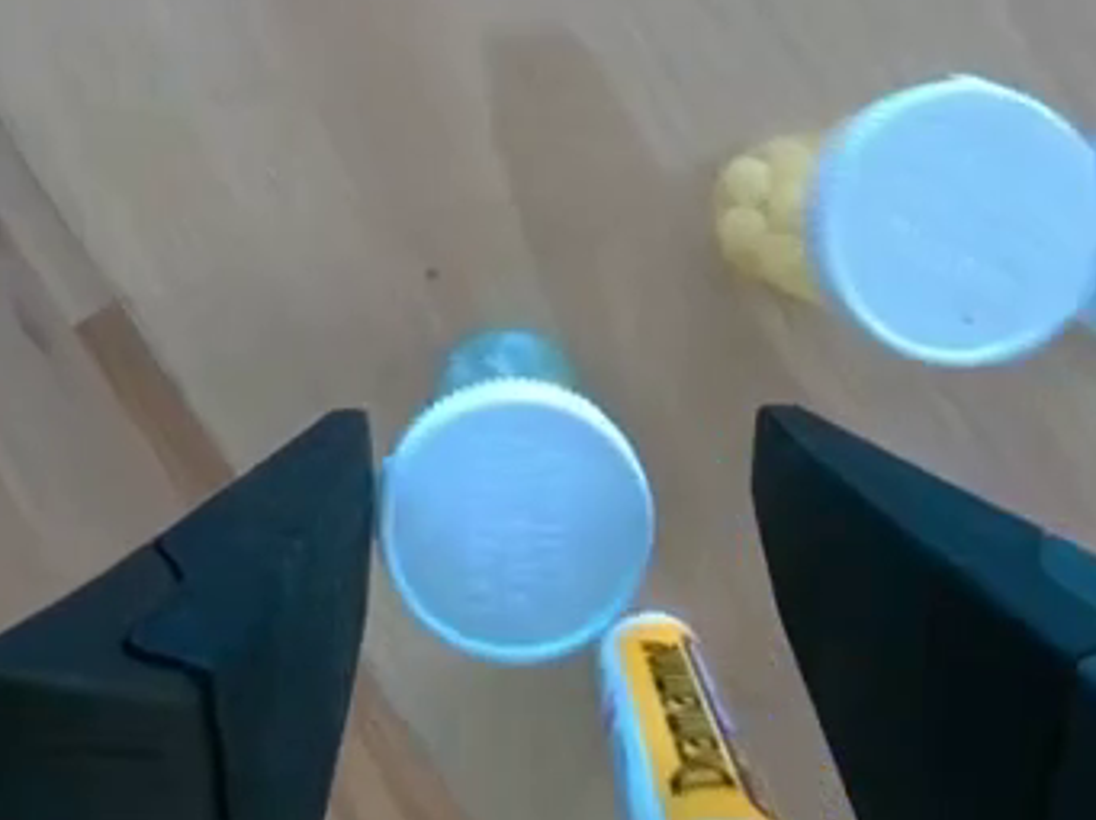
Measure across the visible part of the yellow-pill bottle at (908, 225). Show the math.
True span ≈ 2.5 cm
Opposite edges: (860, 326), (981, 77)
Apparent span = sqrt((981 - 860)^2 + (326 - 77)^2) = 277 px
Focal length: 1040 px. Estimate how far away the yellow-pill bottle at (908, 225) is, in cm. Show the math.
Distance = focal length * true span / apparent span = 1040 * 2.5 / 277 = 9.4 cm
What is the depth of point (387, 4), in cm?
15.4
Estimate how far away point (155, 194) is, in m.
0.158
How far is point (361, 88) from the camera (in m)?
0.156
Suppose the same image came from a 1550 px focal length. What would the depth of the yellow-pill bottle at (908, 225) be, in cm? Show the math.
Distance = focal length * true span / apparent span = 1550 * 2.5 / 277 = 14.0 cm
